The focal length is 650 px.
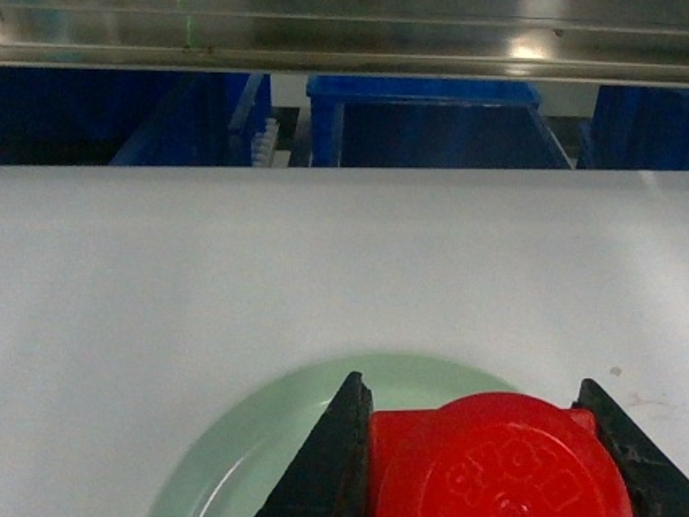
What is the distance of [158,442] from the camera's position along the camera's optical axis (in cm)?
29.1

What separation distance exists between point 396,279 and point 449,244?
4.5 centimetres

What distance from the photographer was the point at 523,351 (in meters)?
0.32

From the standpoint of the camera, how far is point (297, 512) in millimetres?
70

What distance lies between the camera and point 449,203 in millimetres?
412

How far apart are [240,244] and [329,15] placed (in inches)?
5.42

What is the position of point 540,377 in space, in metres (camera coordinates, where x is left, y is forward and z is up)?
(-0.097, 0.313, -0.059)

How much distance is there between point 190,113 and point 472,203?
42.5 cm

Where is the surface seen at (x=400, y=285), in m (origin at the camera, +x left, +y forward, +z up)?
(-0.031, 0.358, -0.015)

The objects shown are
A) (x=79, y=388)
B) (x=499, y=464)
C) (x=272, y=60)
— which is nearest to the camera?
(x=499, y=464)

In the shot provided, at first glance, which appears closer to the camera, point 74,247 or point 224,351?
point 224,351

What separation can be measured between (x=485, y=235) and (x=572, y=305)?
0.230ft

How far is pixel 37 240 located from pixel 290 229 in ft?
0.47

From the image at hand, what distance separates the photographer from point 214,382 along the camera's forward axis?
313 millimetres

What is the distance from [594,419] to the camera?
0.271 ft

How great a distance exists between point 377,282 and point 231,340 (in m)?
0.09

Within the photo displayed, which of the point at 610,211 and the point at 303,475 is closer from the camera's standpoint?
the point at 303,475

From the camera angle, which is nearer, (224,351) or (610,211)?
(224,351)

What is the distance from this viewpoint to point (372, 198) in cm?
41.5

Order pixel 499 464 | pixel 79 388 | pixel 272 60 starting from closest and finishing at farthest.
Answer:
pixel 499 464
pixel 79 388
pixel 272 60

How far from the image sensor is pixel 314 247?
0.38 meters

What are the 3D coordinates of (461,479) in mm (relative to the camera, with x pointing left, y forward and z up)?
(-13, 70, -24)

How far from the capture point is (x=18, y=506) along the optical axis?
273 mm
